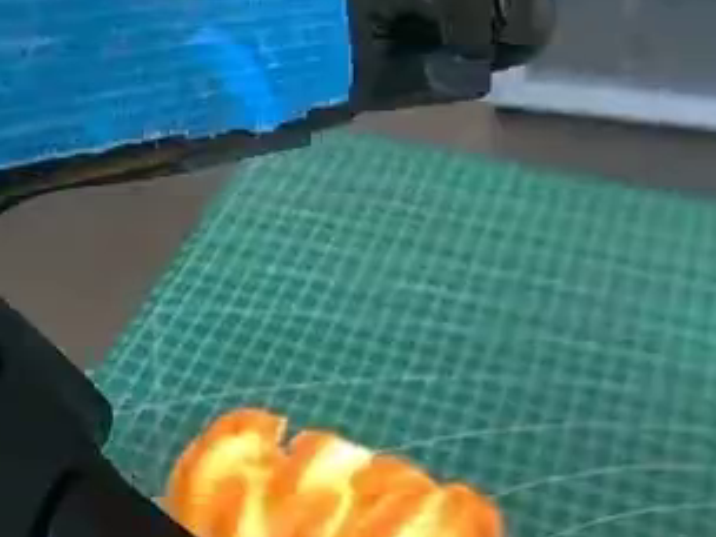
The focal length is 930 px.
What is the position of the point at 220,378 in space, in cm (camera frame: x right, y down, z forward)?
(-5.8, 4.6, 38.8)

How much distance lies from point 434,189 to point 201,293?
128mm

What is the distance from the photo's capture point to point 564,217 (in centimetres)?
44.7

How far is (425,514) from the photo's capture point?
29.5cm

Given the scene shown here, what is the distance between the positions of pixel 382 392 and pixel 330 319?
4.6 cm

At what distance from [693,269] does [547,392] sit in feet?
0.328

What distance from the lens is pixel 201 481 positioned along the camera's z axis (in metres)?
0.304

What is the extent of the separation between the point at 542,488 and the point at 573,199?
165 millimetres

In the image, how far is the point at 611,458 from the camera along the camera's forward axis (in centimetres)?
35.3

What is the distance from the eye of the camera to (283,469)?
0.306 metres

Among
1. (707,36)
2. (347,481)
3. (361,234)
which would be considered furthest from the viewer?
(707,36)

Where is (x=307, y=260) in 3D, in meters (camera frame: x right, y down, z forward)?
(-0.024, -0.004, 0.436)

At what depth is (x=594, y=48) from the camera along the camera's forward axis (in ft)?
5.219

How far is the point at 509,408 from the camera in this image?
37.1 centimetres

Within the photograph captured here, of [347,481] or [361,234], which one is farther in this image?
[361,234]

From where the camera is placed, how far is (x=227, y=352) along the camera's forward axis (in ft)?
1.307

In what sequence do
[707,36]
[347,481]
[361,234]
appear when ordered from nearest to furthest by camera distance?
[347,481], [361,234], [707,36]

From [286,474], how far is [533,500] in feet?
0.321

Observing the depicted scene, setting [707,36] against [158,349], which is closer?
[158,349]

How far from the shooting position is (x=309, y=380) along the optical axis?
0.386 metres

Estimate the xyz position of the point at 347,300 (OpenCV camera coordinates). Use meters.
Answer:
(-0.005, 0.014, 0.417)

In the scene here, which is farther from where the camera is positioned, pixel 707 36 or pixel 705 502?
pixel 707 36

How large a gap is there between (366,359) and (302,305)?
4.3cm
